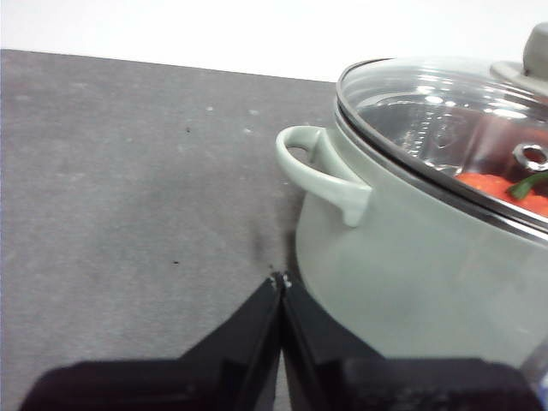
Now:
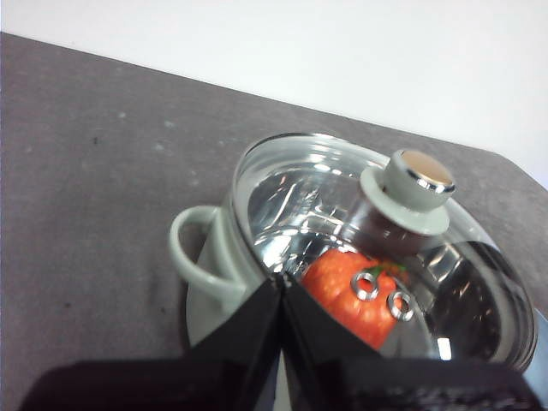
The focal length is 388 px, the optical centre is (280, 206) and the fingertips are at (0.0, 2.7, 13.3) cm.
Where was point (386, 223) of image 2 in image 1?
[537, 109]
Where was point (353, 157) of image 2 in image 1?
[466, 85]
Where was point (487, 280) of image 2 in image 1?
out of view
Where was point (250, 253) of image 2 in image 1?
[373, 148]
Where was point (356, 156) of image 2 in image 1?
[469, 82]
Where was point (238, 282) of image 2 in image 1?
[361, 183]
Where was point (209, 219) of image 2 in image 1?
[315, 138]
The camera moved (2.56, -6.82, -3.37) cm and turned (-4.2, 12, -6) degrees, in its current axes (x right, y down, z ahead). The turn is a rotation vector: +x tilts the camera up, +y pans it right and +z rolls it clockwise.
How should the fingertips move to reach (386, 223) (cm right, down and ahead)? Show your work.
Match in image 1: (537, 109)
Lens distortion: small
Without the rotation = (537, 109) rotated by (4.2, -12, 6) degrees = (445, 112)
Parallax in y = 112 - 223 = -111 px
Pixels from centre = 112 - 206 = -94 px
Depth = (focal length × move down - pixels from centre × move ahead) / parallax = (388 × (-6.82) - (-94) × (-3.37)) / (-111) = (-2646.16 - 316.78) / (-111) = -2962.94 / (-111) = 26.7 cm
Right of the camera = (x - centre x) × depth / focal length = (386 - 280) × 26.7 / 388 = 7.3 cm
Down from the camera = (y - centre y) × depth / focal length = (223 - 206) × 26.7 / 388 = 1.2 cm
From the fingertips = (right, down, depth) - fingertips = (7.3, 1.2, 26.7) - (0.0, 2.7, 13.3) = (7.3, -1.5, 13.4) cm
Between the fingers? no
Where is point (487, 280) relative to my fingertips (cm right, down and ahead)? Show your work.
Match in image 1: out of view, so can't triangulate
Estimated depth ≈ 31.9 cm
Right of the camera = (x - centre x) × depth / focal length = (487 - 280) × 31.9 / 388 = 17.0 cm
Down from the camera = (y - centre y) × depth / focal length = (280 - 206) × 31.9 / 388 = 6.1 cm
From the fingertips = (right, down, depth) - fingertips = (17.0, 6.1, 31.9) - (0.0, 2.7, 13.3) = (17.0, 3.4, 18.6) cm
Between the fingers? no
